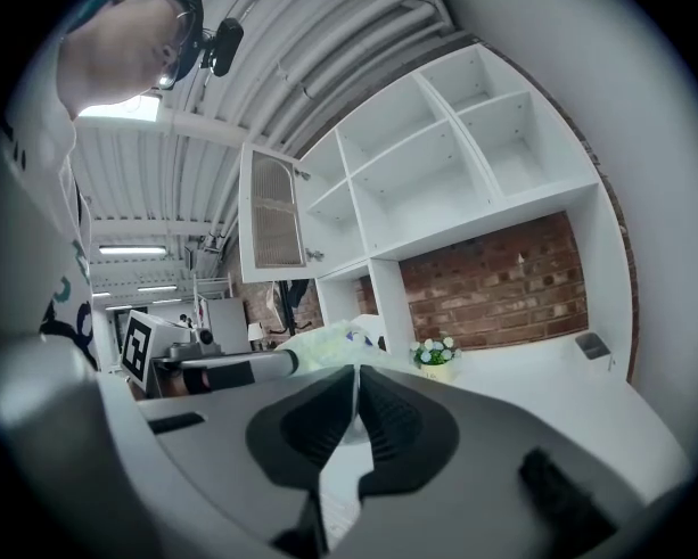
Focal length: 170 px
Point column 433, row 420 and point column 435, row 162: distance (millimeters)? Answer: Straight line: 786 millimeters.
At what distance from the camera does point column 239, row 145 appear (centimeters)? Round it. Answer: It's about 122 centimeters away.
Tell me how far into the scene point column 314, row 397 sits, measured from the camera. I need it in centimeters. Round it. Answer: Approximately 7 centimeters.
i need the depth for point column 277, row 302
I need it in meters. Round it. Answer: 1.01 meters.
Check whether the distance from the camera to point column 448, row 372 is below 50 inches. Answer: yes
